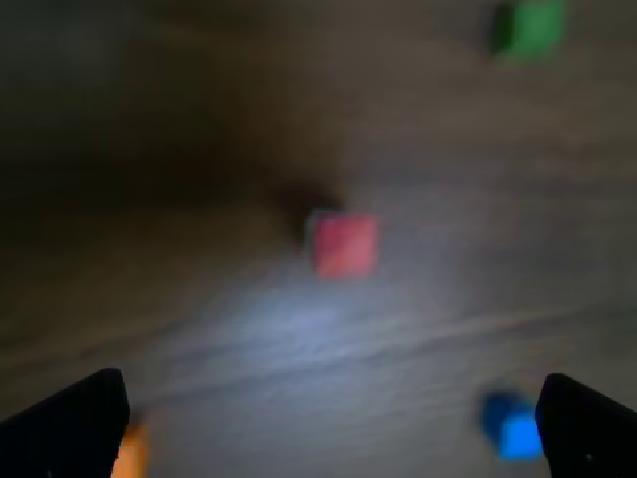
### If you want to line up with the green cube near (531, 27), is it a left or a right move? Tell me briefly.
The answer is right.

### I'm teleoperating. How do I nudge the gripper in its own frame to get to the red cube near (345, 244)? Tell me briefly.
Move 2 millimetres right, 26 millimetres down and 125 millimetres forward.

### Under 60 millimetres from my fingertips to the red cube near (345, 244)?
No

